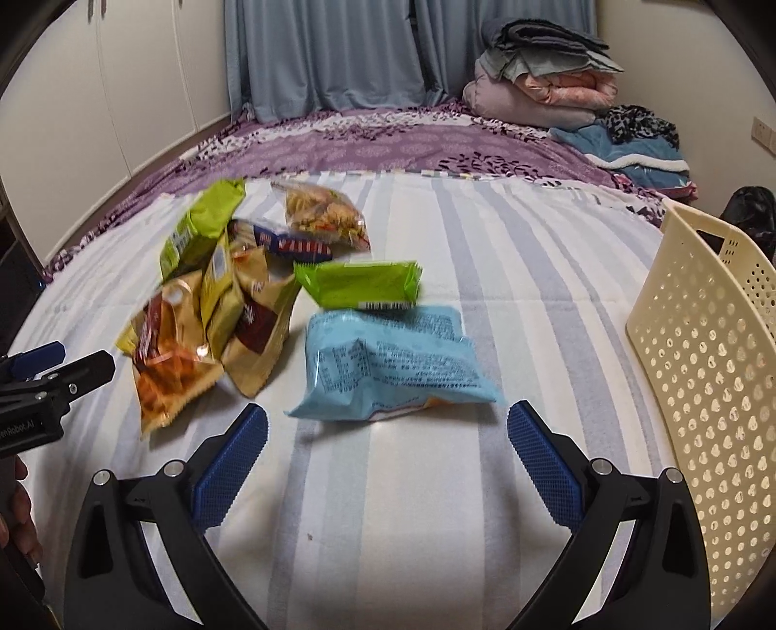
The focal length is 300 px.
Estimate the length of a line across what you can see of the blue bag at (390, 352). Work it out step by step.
True size: about 5.7 cm
Endpoints: (389, 313), (394, 415)
Apparent size = sqrt((394 - 389)^2 + (415 - 313)^2) = 102 px
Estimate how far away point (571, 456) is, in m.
0.07
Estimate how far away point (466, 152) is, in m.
0.69
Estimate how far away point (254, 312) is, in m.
0.16
